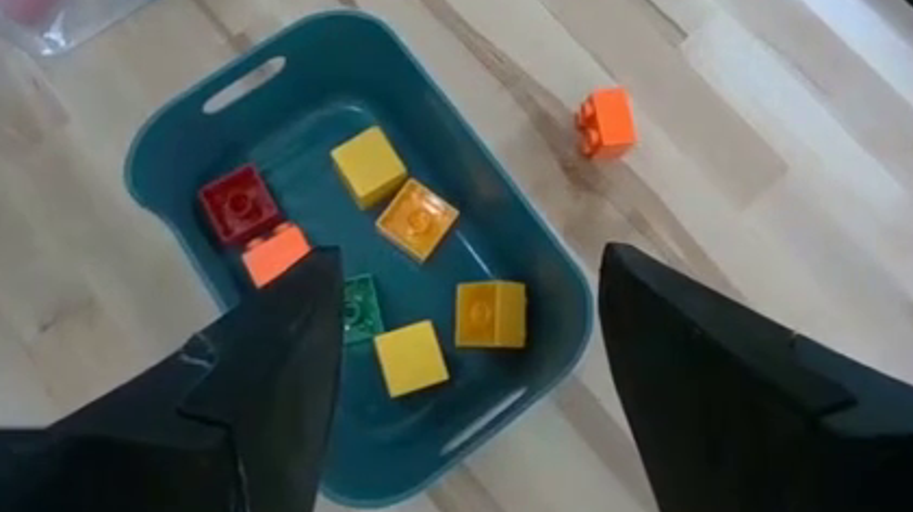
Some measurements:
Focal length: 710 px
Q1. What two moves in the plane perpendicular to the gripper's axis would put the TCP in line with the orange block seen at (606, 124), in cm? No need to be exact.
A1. 9 centimeters to the right / 6 centimeters down

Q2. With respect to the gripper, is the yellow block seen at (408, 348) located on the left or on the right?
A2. Left

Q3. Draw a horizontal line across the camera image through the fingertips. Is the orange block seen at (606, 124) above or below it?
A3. Above

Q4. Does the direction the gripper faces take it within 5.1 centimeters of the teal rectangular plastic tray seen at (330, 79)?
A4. No

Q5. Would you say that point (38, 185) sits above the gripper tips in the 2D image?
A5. Yes

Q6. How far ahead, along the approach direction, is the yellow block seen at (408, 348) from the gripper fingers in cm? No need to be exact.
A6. 20 centimeters

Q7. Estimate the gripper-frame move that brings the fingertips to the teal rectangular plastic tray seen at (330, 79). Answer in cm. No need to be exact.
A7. 6 centimeters to the left / 4 centimeters down / 29 centimeters forward

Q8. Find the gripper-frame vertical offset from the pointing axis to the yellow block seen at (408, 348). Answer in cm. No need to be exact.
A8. 15 centimeters down

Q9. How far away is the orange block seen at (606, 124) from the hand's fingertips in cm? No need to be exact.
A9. 29 centimeters

